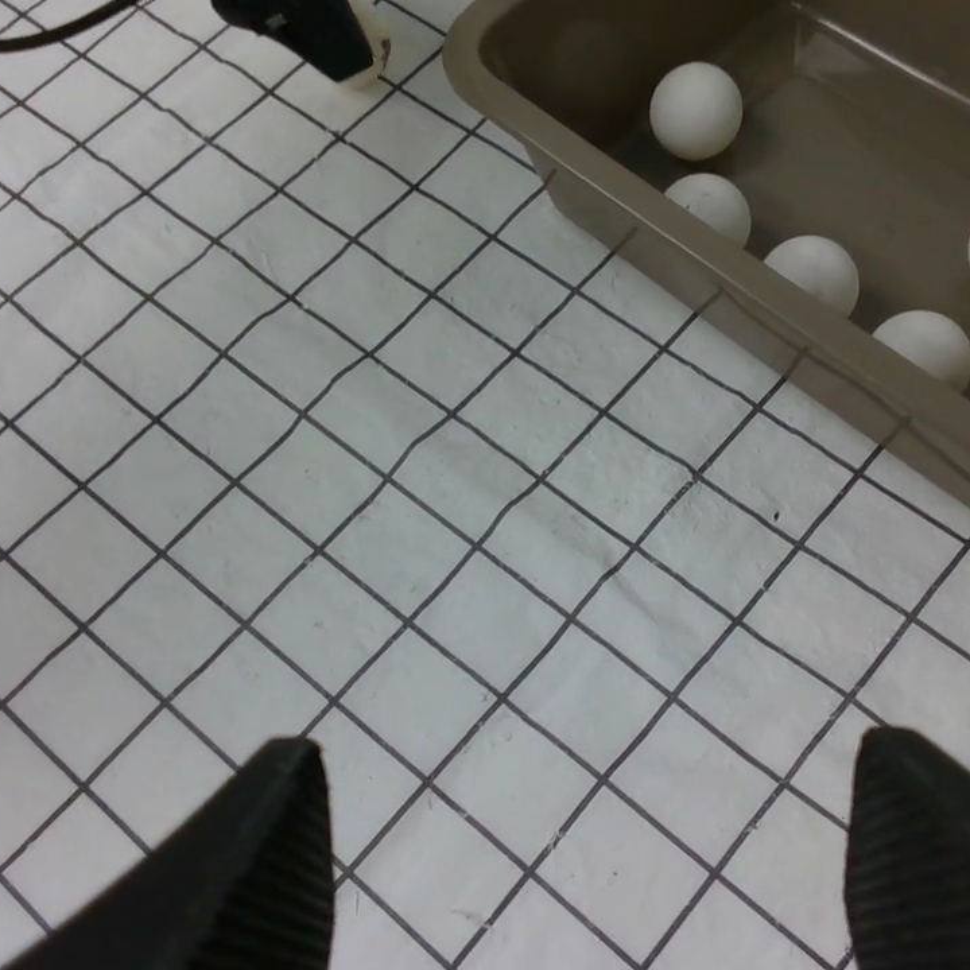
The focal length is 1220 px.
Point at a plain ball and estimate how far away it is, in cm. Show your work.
Position in the image: (695, 109)
Endpoints: (662, 145), (731, 76)
Apparent size = sqrt((731 - 662)**2 + (145 - 76)**2) = 98 px
Actual size ~ 4.0 cm
Distance = focal length * actual size / apparent size = 1220 * 4.0 / 98 = 49.8 cm
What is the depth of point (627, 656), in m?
0.447
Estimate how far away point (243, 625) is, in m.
0.463
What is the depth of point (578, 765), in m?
0.430
